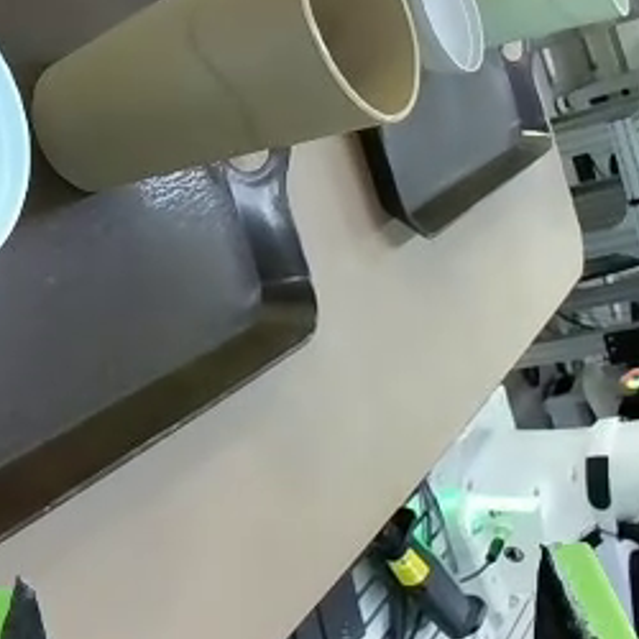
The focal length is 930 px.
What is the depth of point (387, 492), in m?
0.611
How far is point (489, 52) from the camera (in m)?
0.921
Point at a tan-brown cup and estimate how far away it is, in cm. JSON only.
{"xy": [279, 52], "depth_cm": 32.1}
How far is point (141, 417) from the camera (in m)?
0.420
